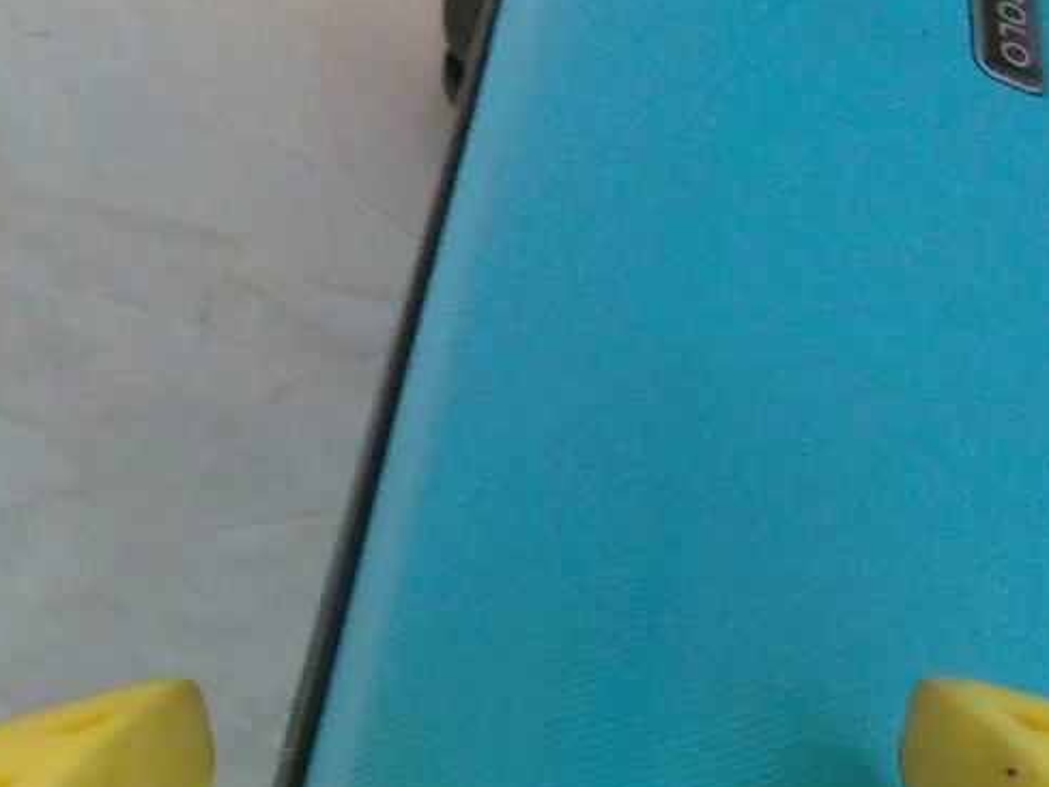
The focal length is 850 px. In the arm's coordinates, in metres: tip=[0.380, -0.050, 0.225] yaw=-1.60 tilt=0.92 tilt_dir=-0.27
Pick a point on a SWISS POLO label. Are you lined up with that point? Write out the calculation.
SWISS POLO label: at (1007, 48)
Going straight down, the gripper lands at: (554, 726)
Offset right in the image ~ 0.087 m
Offset up in the image ~ 0.119 m
Image right, in the arm's axes = (cos(yaw), sin(yaw)) = (cos(-1.60), sin(-1.60)) = (-0.029, -1.000)
Image up, in the arm's axes = (-sin(yaw), cos(yaw)) = (1.000, -0.029)
Move = offset right * image right + offset up * image up = 0.087 * (-0.029, -1.000) + 0.119 * (1.000, -0.029) = (0.116, -0.090) m
Target = tip + move = (0.380, -0.050) + (0.116, -0.090) = (0.496, -0.140) m
Length of the move = sqrt(0.116**2 + (-0.090)**2) = 0.147 m
Lined up (within 0.02 m)? 0.147 >= 0.02, so no
